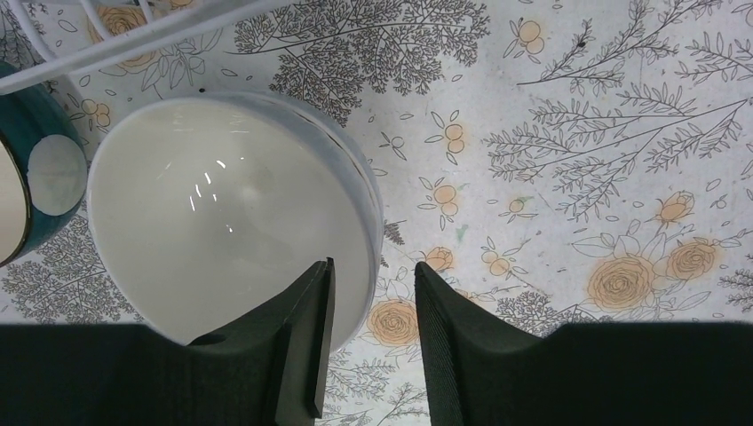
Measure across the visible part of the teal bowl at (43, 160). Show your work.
Physical size ≈ 8.0 cm
Opposite edges: (43, 88), (43, 242)
Apparent size = 242 − 88 = 154 px
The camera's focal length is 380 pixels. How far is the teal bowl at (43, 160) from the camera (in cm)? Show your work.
Distance from the camera = focal length × physical size / apparent size = 380 × 8.0 / 154 = 19.7 cm
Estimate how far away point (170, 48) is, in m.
0.205
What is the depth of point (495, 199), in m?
0.225
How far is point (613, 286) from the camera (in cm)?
24.2
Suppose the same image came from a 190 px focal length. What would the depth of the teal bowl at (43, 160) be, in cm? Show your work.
Distance from the camera = focal length × physical size / apparent size = 190 × 8.0 / 154 = 9.9 cm
